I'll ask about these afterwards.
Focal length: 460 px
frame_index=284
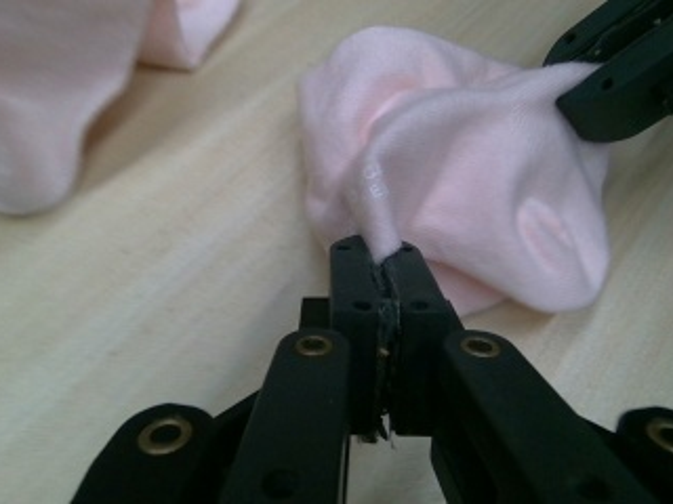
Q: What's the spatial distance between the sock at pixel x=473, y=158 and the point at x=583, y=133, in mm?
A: roughly 28 millimeters
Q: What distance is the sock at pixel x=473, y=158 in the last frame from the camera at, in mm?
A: roughly 108 millimeters
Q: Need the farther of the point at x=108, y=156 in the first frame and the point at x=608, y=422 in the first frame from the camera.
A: the point at x=108, y=156 in the first frame
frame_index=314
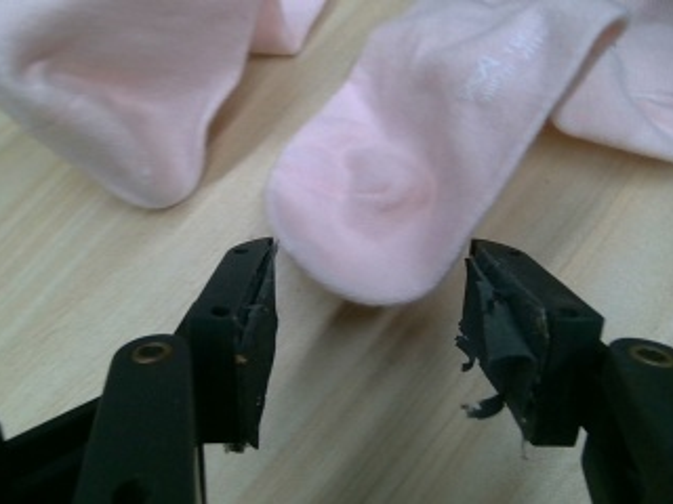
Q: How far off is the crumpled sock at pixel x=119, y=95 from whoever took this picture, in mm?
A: roughly 120 millimeters
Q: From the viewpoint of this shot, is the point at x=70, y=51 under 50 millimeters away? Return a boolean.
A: false
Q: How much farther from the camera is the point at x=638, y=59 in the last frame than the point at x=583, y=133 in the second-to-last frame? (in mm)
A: 33 millimeters
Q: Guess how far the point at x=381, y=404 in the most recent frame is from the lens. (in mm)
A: roughly 116 millimeters
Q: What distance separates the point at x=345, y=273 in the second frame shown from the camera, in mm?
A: roughly 122 millimeters
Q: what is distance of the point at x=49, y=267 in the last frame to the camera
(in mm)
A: roughly 141 millimeters
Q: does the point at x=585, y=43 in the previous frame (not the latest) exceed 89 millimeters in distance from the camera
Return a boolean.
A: true
